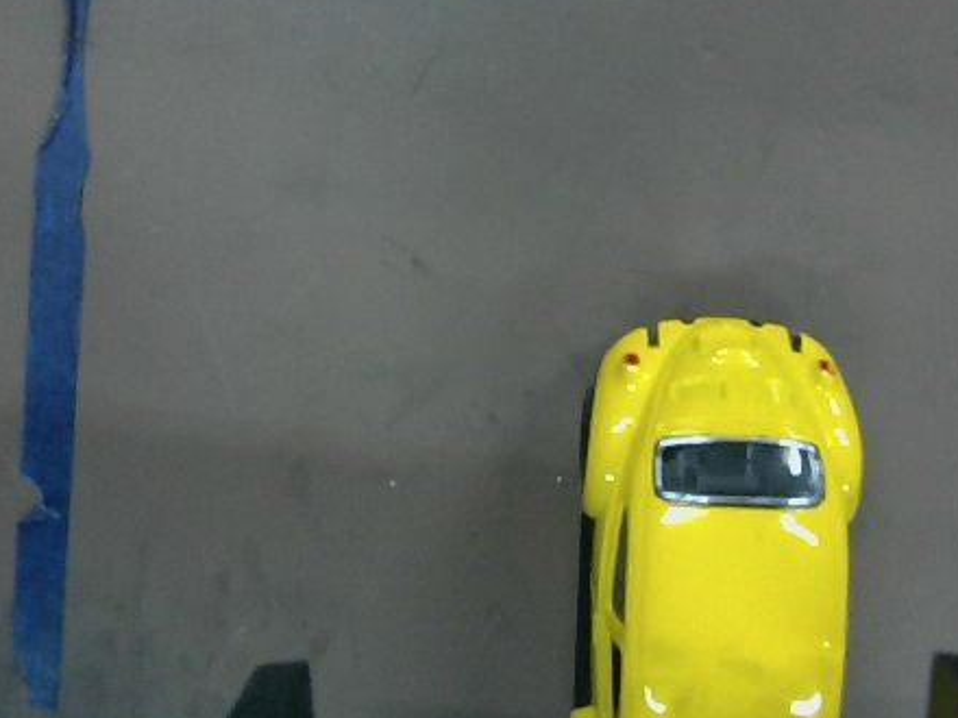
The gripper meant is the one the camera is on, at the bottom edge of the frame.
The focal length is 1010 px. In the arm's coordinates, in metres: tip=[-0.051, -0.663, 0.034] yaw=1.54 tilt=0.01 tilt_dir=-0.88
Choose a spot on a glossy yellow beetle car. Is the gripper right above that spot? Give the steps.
Glossy yellow beetle car: at (721, 434)
Spot straight below the gripper: (616, 691)
Offset right in the image ≈ 0.018 m
Offset up in the image ≈ 0.041 m
Image right, in the arm's axes = (cos(yaw), sin(yaw)) = (cos(1.54), sin(1.54)) = (0.031, 1.000)
Image up, in the arm's axes = (-sin(yaw), cos(yaw)) = (-1.000, 0.031)
Move = offset right × image right + offset up × image up = 0.018 × (0.031, 1.000) + 0.041 × (-1.000, 0.031) = (-0.040, 0.019) m
Target = tip + move = (-0.051, -0.663) + (-0.040, 0.019) = (-0.091, -0.644) m
Distance to move = √((-0.040)² + 0.019²) = 0.044 m
Lined up (within 0.02 m)? 0.044 ≥ 0.02, so no
